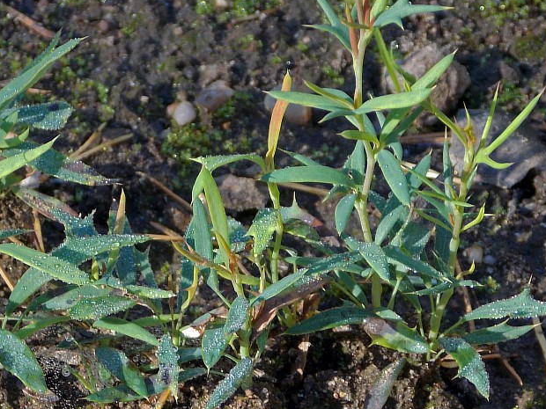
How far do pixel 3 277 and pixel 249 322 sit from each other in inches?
27.5

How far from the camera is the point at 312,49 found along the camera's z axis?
2.87 m

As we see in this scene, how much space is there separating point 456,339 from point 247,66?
3.74ft

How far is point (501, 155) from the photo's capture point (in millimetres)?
2646

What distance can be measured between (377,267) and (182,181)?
912 millimetres

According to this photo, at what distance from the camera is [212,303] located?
237 cm

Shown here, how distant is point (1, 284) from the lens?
2.36 meters

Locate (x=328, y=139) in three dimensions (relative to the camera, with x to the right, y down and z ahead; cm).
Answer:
(16, -20, 273)

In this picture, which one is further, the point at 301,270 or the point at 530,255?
the point at 530,255

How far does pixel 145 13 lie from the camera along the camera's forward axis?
2917 mm

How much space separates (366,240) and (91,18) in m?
1.39

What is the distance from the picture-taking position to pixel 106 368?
2.06 m

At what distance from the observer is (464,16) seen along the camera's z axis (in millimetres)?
2950

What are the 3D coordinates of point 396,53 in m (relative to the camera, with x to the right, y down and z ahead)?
(0.39, -0.48, 2.86)

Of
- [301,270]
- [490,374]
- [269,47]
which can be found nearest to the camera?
[301,270]

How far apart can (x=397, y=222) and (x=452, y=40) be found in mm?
978

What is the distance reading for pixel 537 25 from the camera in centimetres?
295

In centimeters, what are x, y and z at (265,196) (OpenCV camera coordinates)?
(-2, -2, 254)

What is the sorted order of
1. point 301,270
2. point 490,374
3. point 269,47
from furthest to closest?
point 269,47 → point 490,374 → point 301,270

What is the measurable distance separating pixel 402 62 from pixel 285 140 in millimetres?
455

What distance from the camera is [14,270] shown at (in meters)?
2.40

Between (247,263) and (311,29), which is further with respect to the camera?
(311,29)
